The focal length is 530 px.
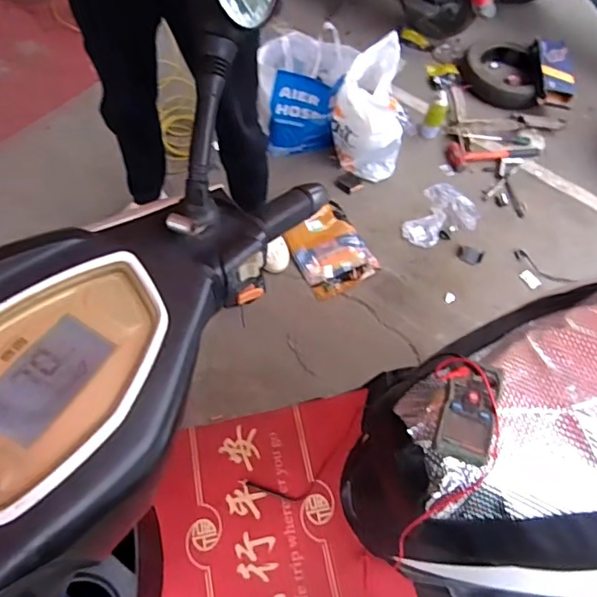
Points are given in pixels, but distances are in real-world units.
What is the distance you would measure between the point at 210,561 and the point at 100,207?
1211 millimetres

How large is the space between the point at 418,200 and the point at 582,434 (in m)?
1.208

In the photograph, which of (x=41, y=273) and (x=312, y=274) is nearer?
(x=41, y=273)

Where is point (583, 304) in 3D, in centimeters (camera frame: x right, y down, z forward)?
(36.9, 0.7, 68.9)

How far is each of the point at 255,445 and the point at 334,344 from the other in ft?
1.863

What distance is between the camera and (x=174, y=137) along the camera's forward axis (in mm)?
1650

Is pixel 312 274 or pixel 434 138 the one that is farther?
pixel 434 138

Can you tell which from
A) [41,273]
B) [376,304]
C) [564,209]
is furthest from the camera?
[564,209]

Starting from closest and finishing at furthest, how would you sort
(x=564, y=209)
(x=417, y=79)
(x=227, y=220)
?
1. (x=227, y=220)
2. (x=564, y=209)
3. (x=417, y=79)

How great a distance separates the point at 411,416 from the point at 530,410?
0.442 feet

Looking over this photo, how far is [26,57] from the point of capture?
1.703 metres

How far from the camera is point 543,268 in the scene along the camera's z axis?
5.363 ft

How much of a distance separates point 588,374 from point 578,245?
1215 mm

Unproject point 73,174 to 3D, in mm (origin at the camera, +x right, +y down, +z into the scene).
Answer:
(-696, -382, 1642)

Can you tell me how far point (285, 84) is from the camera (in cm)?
150.9

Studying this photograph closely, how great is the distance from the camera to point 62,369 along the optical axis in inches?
13.14

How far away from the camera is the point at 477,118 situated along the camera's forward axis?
6.215ft

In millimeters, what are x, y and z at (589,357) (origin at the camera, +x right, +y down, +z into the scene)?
(349, 71, 638)

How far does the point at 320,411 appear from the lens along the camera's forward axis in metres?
0.979

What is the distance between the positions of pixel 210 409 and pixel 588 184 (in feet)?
5.041

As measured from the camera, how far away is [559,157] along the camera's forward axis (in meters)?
1.899

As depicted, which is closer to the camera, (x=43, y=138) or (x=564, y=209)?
(x=43, y=138)

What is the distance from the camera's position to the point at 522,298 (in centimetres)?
160.1
